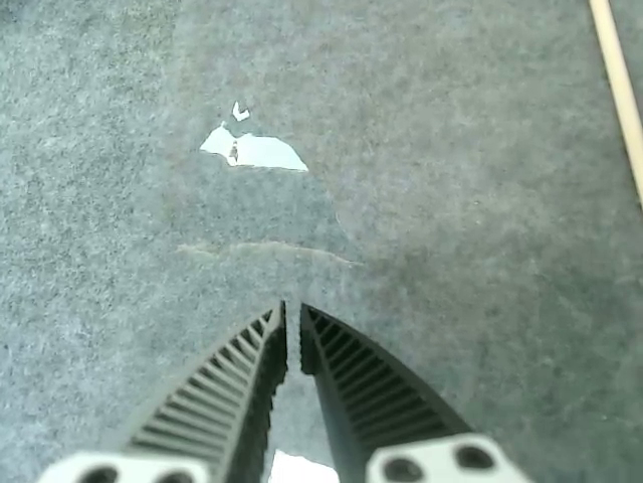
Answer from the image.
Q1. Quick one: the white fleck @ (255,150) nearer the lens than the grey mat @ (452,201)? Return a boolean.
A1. False

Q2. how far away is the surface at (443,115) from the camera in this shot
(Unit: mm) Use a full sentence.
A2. The surface at (443,115) has a depth from the camera of 181 millimetres.

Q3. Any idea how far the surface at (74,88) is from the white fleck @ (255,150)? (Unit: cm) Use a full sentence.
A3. The distance separating the surface at (74,88) and the white fleck @ (255,150) is roughly 11.7 centimetres.

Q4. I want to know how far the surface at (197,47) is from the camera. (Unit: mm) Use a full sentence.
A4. The distance from the camera to the surface at (197,47) is 225 millimetres.

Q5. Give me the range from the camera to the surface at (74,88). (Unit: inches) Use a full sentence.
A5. The distance from the camera to the surface at (74,88) is 9.5 inches.

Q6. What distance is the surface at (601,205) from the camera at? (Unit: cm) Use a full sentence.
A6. The distance from the camera to the surface at (601,205) is 15.7 centimetres.

